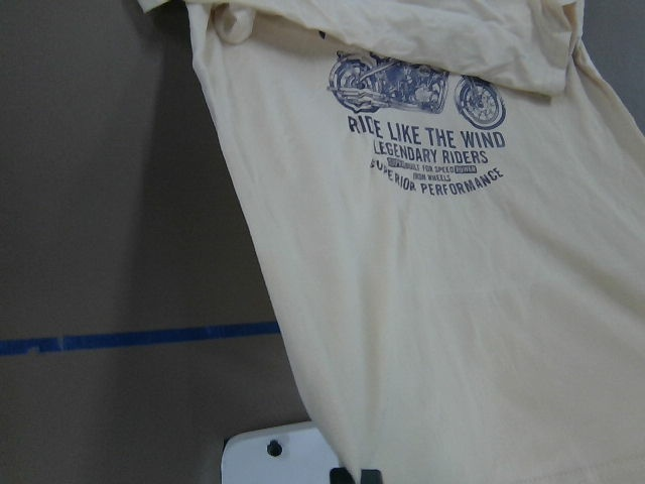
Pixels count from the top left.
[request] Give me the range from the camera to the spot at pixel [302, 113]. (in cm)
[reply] 28.8cm.
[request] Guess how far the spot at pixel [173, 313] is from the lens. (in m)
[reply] 0.315m.
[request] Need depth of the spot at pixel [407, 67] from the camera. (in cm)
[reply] 34.7cm.
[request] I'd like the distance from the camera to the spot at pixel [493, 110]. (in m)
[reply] 0.371m.
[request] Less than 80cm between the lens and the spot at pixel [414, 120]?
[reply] Yes.
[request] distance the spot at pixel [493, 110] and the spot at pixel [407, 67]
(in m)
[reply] 0.080m.
